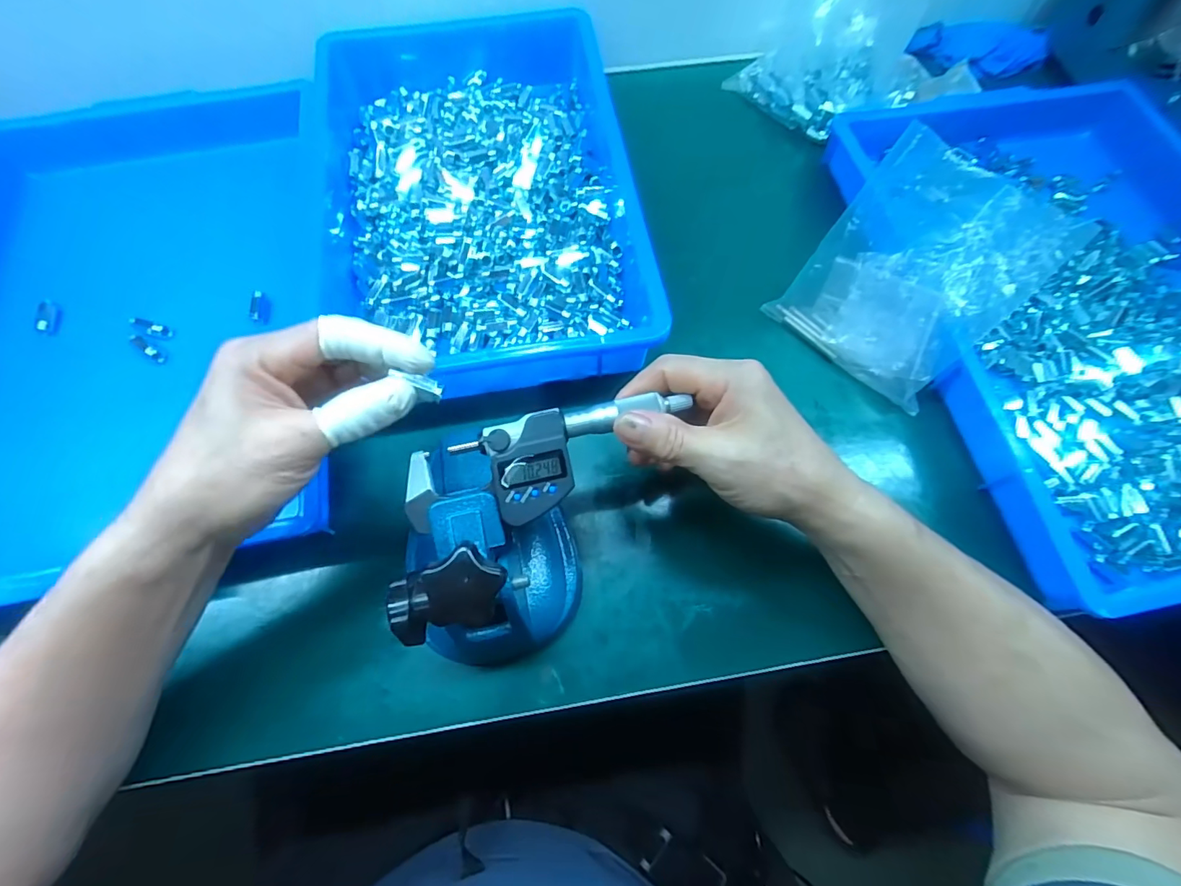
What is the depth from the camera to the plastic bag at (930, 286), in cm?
35.4
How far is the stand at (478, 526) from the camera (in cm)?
28.7
